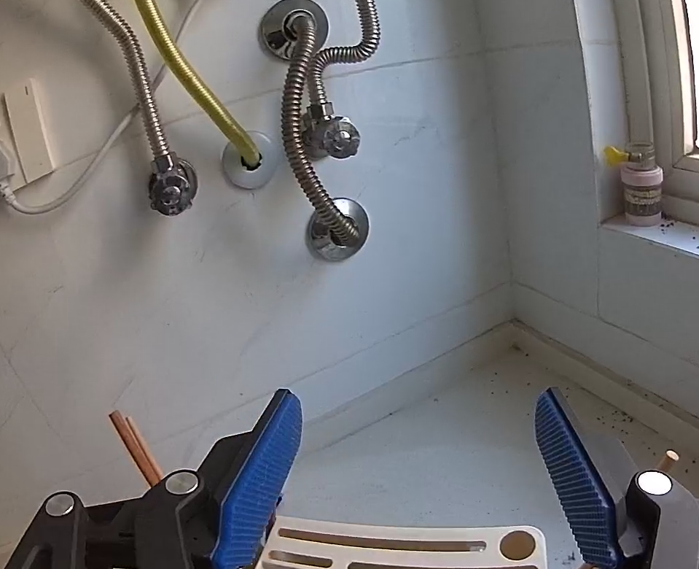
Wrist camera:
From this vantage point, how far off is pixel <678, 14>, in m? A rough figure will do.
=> around 0.28 m
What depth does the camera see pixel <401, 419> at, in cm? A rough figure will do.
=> around 53 cm
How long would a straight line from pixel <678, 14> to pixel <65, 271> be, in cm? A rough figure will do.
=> around 63 cm
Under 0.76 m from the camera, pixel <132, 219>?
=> yes
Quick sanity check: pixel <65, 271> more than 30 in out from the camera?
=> no
